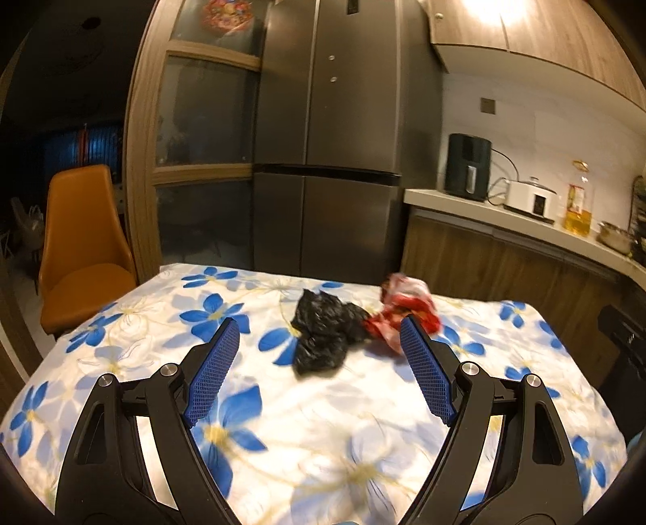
less depth (pixel column 147, row 395 vs pixel column 493, row 111): Pixel column 147, row 395.
pixel column 275, row 54 z-depth: 851 millimeters.
farther from viewpoint pixel column 444, row 378 vs pixel column 369, row 48: Pixel column 369, row 48.
pixel column 444, row 378 → pixel column 493, row 111 length: 1469 millimeters.
distance from camera to pixel column 325, row 212: 907 millimeters.
measured depth of pixel column 342, row 238: 889 millimeters.
